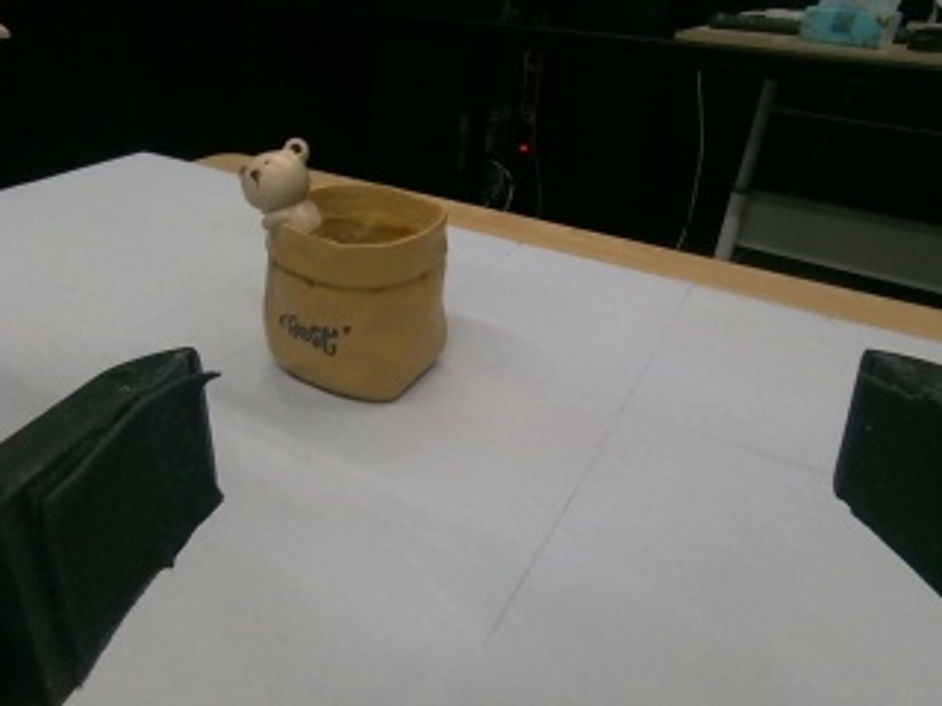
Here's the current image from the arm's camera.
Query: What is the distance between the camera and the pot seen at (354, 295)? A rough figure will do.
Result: 26 cm
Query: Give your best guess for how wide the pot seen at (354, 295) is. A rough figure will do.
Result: 8 cm
